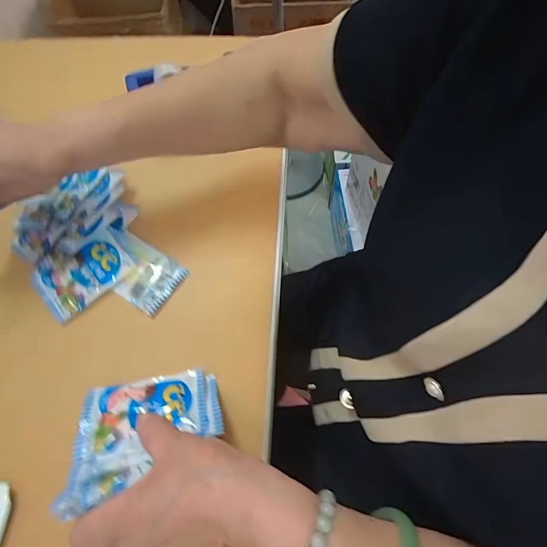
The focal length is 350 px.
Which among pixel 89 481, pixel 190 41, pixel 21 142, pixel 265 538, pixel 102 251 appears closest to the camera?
pixel 265 538

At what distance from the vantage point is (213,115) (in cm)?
33.8

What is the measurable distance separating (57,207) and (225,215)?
197 millimetres

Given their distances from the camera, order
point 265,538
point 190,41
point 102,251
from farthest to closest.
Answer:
1. point 190,41
2. point 102,251
3. point 265,538

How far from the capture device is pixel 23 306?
1.242 ft

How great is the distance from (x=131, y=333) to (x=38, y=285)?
124 mm

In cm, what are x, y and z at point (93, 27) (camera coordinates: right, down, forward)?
(-56.0, -76.7, 108.3)

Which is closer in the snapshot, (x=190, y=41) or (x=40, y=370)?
(x=40, y=370)

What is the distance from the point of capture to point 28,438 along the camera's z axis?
0.315 m

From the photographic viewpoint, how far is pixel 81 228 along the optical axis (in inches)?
15.56

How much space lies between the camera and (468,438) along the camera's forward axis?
8.61 inches

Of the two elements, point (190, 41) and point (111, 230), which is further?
point (190, 41)

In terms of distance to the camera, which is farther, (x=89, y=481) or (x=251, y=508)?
(x=89, y=481)

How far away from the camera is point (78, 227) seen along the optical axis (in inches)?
15.78

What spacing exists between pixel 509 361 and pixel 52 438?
1.204 ft

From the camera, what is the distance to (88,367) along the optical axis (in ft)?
1.140

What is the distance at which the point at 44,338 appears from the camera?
36.3 centimetres

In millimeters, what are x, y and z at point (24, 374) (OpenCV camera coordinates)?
(-247, 100, 344)

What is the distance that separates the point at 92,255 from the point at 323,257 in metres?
0.812

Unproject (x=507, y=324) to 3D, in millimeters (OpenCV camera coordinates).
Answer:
(129, 28, 192)

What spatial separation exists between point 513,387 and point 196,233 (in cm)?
35.1

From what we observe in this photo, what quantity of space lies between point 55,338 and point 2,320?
67 millimetres

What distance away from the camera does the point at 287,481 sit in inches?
9.01
